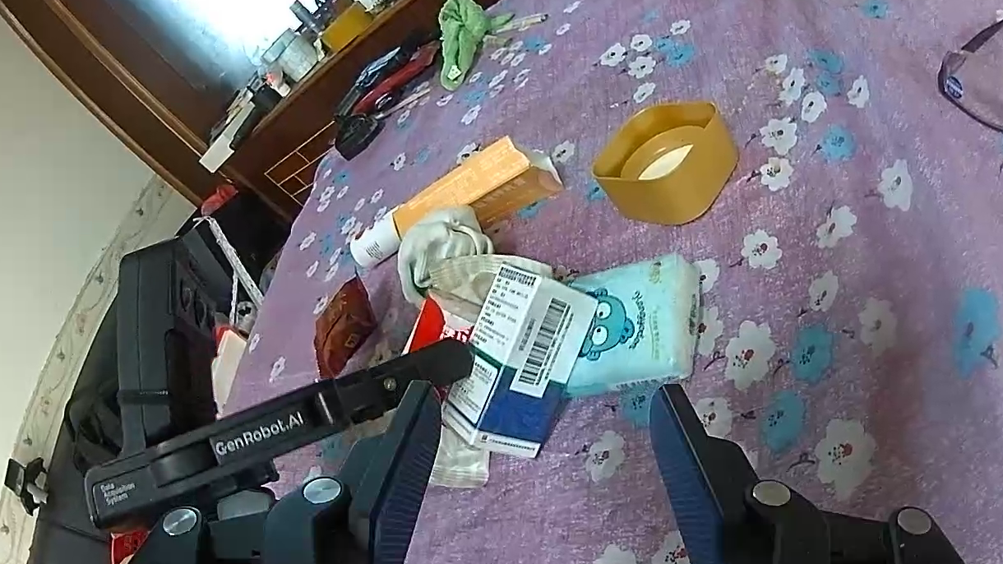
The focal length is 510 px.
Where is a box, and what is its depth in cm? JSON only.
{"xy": [527, 335], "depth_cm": 19.8}
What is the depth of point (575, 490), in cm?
19.4
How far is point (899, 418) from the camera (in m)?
0.13
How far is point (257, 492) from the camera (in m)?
0.15
